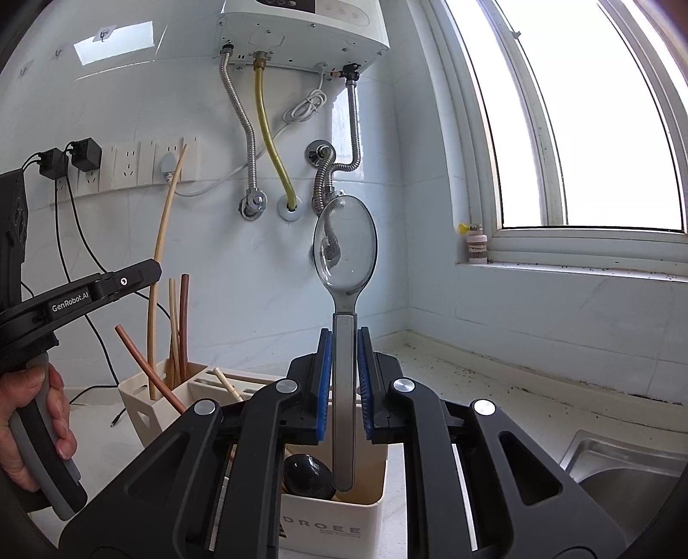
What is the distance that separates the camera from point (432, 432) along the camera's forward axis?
0.058 meters

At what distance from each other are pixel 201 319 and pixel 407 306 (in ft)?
1.570

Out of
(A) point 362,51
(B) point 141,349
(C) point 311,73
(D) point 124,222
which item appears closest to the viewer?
(D) point 124,222

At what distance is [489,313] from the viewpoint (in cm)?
44.4

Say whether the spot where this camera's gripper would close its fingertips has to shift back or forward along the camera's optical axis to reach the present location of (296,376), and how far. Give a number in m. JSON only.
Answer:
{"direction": "back", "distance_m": 0.043}

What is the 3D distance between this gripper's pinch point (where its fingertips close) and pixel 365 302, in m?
0.466

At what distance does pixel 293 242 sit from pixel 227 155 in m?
0.215

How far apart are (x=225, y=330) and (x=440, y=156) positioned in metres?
0.558

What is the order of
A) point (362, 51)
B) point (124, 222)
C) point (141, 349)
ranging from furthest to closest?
point (362, 51), point (141, 349), point (124, 222)

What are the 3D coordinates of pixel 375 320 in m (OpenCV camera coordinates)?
(0.078, 0.114, 0.610)

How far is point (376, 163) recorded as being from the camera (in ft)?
1.895

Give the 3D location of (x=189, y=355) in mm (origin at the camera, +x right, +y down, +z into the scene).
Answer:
(-285, 157, 419)

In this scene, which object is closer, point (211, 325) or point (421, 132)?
point (211, 325)

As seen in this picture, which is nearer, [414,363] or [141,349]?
[141,349]

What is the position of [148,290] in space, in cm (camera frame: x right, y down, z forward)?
(-34.3, 3.2, 37.5)

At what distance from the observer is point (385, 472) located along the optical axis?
136 mm

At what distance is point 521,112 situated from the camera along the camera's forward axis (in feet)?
1.290

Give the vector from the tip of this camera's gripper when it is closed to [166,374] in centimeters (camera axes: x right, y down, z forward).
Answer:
(-16.9, 6.2, 6.9)

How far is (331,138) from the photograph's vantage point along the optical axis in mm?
518

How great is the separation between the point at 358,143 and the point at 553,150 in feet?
1.342

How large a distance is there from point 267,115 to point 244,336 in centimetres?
43.5

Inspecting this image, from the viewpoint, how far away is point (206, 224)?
1.380ft

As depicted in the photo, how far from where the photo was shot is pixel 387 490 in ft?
0.708

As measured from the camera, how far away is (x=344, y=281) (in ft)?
0.415

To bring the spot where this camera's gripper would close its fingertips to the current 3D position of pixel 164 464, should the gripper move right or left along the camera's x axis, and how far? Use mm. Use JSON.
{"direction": "left", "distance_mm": 48}

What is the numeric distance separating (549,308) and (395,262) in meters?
0.368
